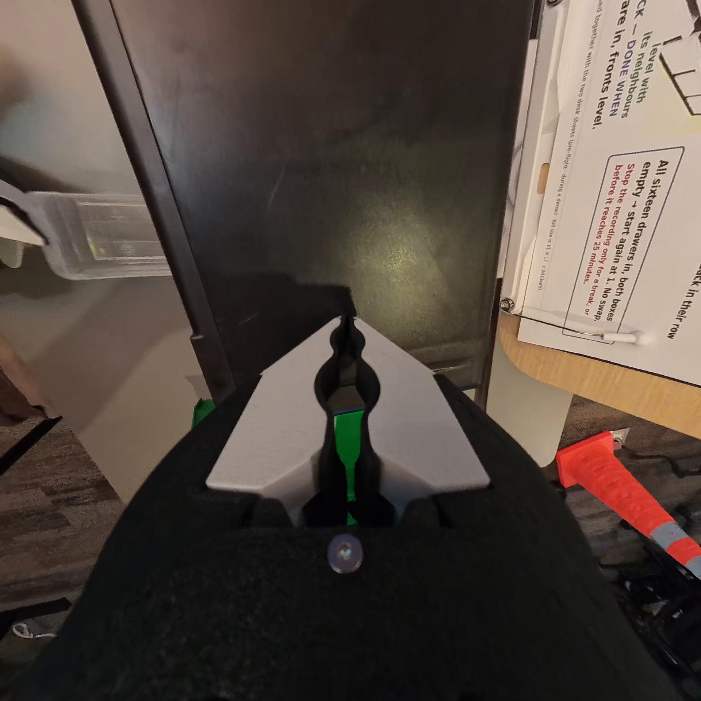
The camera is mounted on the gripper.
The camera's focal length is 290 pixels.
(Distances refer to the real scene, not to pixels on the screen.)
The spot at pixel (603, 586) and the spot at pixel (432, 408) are 46 mm apart.
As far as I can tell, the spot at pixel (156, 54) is 100 mm from the camera.
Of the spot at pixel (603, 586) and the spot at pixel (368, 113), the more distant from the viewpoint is the spot at pixel (368, 113).
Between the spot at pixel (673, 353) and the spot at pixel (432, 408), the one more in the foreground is the spot at pixel (432, 408).
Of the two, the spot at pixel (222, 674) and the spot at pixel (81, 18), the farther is the spot at pixel (81, 18).
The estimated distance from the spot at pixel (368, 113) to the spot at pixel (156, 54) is 75 mm.
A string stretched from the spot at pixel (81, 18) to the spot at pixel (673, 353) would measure 343 mm.
